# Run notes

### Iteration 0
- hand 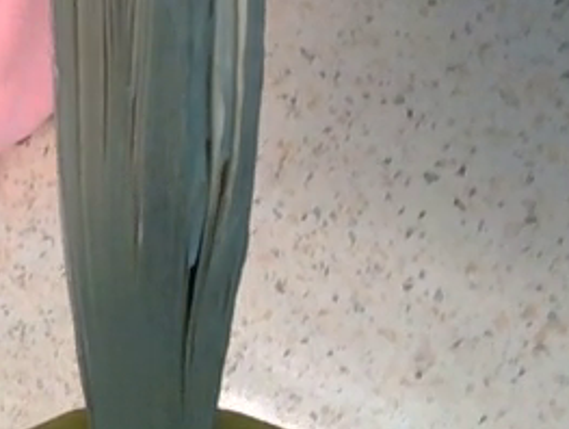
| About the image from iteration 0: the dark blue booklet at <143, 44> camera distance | 65 millimeters |

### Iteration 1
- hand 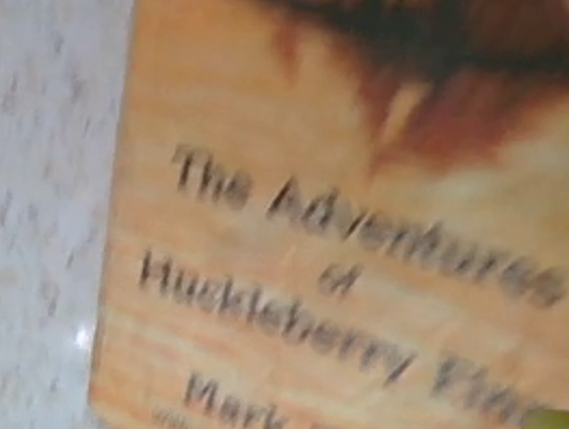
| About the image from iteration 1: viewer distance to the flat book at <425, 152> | 152 millimeters |
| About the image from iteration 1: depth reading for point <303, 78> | 156 millimeters |

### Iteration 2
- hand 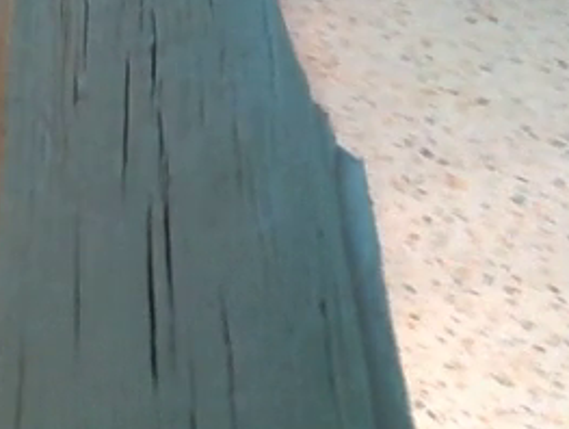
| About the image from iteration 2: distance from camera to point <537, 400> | 305 millimeters |

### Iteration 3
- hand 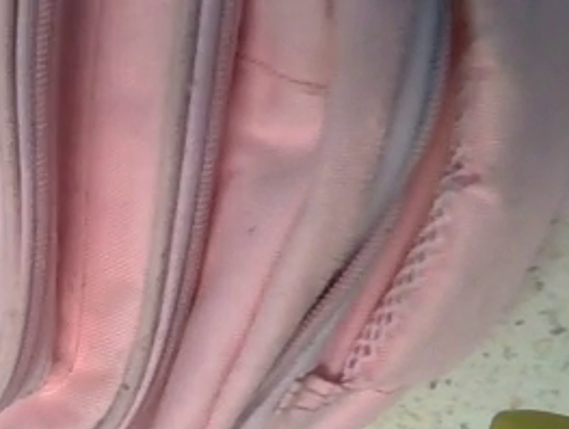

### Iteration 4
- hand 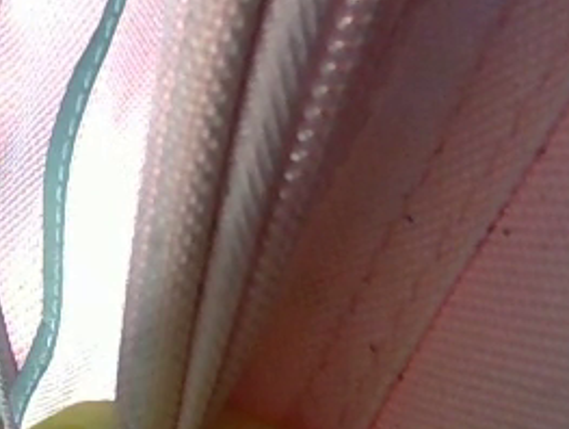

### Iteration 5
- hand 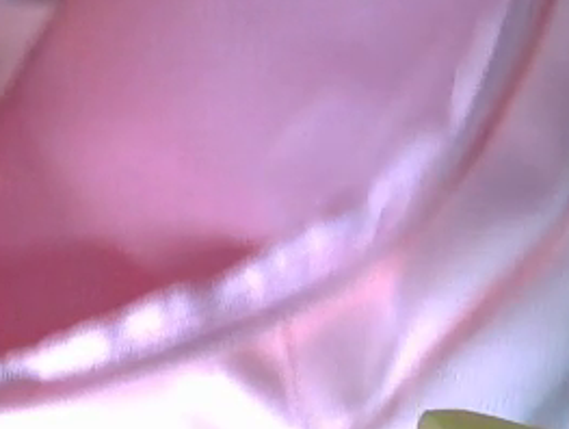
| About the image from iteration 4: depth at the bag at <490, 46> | 67 millimeters |
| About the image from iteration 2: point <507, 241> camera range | 316 millimeters |
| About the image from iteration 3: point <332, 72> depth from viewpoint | 166 millimeters |
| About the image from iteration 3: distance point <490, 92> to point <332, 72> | 32 millimeters |
